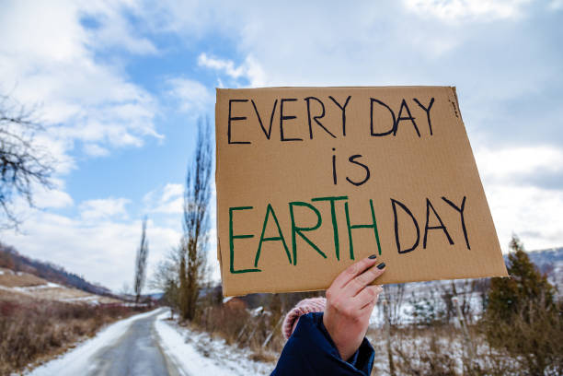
Q1. From the camera, how far is the cardboard sign located at column 348, row 189?
A1. 538 millimetres

Q2. what's the real distance the surface at column 388, row 97 to the surface at column 255, row 141
A2. 248 millimetres

Q3. the depth at the surface at column 339, row 306?
A3. 453 millimetres

Q4. How much distance separates the camera from the surface at column 388, row 97?
A4. 611 millimetres

Q5. Please give distance of the cardboard sign located at column 348, row 189 from the surface at column 339, row 306.
A5. 176 millimetres

Q6. What distance separates the surface at column 255, row 141 from the camera?
A6. 569 millimetres

